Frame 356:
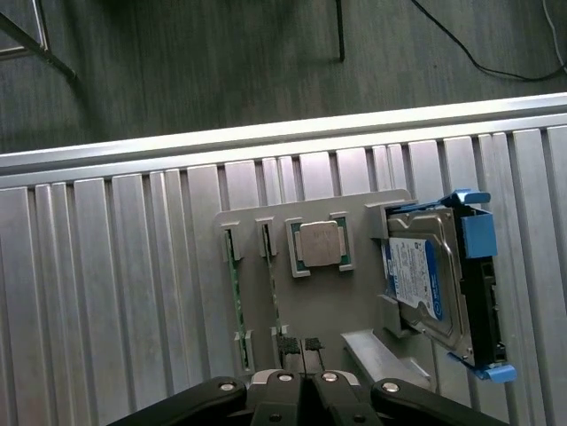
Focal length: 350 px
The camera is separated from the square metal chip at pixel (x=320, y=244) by 35 cm.
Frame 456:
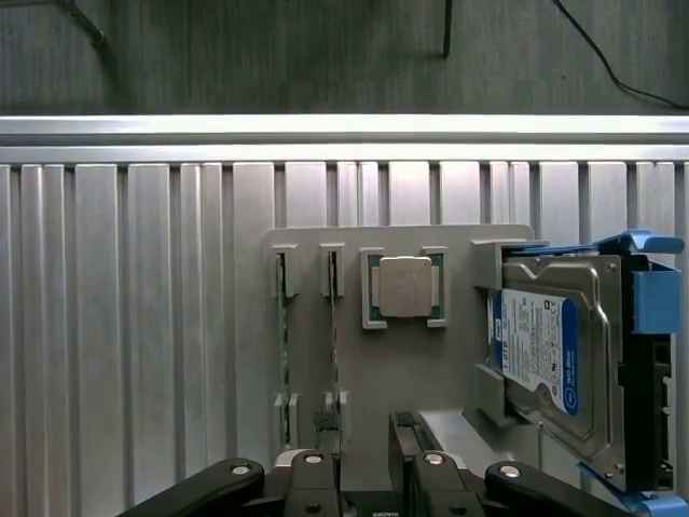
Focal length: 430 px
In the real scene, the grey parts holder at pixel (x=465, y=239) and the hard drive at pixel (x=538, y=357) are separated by 11 cm, point to point.
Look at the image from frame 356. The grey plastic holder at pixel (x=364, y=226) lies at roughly 37 cm from the camera.
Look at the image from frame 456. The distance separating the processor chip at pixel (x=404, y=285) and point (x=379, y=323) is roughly 3 cm.
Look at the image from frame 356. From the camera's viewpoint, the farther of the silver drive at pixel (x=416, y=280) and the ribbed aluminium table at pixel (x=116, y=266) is the ribbed aluminium table.
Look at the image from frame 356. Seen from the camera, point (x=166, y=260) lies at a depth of 36 cm.
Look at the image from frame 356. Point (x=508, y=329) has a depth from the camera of 37 cm.
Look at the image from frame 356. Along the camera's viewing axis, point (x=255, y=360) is 35 cm out.
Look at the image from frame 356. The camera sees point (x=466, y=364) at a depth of 23 cm.
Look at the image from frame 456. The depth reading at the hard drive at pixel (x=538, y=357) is 24 cm.
